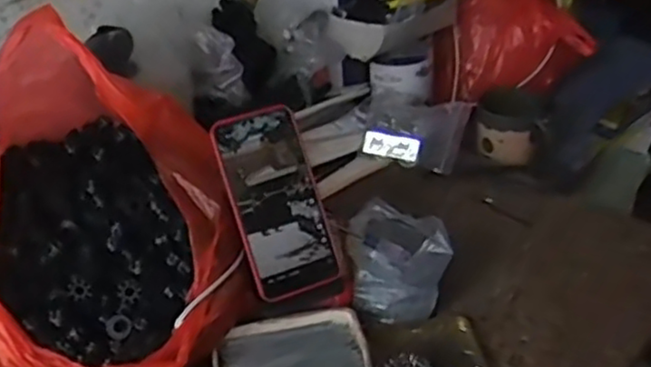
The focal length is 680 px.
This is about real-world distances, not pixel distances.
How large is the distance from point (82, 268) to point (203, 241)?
0.100 metres

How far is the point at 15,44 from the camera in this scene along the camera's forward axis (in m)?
0.562

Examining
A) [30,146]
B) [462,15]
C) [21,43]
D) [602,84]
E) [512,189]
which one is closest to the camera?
[21,43]

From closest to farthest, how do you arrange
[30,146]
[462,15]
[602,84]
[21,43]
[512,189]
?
1. [21,43]
2. [30,146]
3. [512,189]
4. [462,15]
5. [602,84]

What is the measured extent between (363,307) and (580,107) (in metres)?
0.659

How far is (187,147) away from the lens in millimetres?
629

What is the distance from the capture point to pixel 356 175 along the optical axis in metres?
0.884

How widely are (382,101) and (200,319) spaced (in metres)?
0.439

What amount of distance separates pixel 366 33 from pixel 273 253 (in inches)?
15.56

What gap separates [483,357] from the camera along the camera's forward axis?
60.0 cm

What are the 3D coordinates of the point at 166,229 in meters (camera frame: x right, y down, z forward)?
(-0.136, 0.039, 0.582)

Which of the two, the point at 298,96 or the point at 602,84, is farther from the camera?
the point at 602,84

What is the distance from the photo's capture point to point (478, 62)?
1.021 m

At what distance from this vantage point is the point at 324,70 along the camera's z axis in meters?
0.983

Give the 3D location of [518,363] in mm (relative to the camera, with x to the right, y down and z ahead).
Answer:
(167, 156, 592)

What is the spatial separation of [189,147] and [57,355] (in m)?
0.215

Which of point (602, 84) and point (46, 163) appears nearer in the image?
point (46, 163)

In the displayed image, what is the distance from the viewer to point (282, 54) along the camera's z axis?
2.938 ft

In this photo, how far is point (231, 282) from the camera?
598 millimetres

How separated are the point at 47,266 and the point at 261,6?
0.540m

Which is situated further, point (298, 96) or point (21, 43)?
point (298, 96)

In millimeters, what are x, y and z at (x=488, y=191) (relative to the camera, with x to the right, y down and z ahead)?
(191, 9, 801)

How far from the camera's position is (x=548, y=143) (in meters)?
0.938
